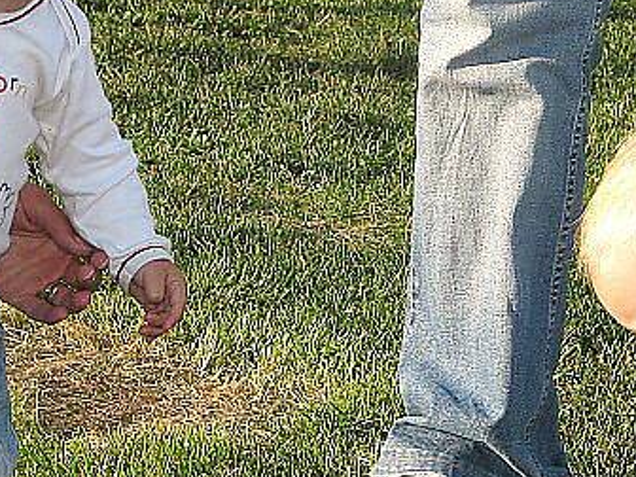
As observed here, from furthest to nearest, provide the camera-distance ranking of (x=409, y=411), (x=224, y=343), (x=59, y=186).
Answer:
(x=224, y=343)
(x=409, y=411)
(x=59, y=186)

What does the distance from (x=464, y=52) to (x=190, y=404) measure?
1051 millimetres

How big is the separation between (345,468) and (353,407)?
0.24 metres

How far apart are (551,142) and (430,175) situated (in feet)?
0.74

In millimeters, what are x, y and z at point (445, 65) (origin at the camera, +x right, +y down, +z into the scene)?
(209, -283, 3411)

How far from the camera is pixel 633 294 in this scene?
2.75 m

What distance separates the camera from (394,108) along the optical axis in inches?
240

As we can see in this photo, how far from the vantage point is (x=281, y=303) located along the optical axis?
453 centimetres

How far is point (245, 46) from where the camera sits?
264 inches

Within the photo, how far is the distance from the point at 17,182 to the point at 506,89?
894mm

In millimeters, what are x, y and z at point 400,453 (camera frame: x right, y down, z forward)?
(141, 367, 3548)

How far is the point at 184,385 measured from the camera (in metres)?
4.14

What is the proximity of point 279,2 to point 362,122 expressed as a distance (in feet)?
4.81

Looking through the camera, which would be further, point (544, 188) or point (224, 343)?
point (224, 343)

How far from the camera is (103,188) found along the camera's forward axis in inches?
117

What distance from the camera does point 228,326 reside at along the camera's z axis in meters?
4.38

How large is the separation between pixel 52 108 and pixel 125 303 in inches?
64.9

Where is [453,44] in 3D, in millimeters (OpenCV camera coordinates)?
(219, -314, 3384)

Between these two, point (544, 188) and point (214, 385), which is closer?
point (544, 188)

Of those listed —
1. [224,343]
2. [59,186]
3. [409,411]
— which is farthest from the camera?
[224,343]

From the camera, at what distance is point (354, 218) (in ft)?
17.0

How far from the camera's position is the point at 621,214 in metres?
2.73
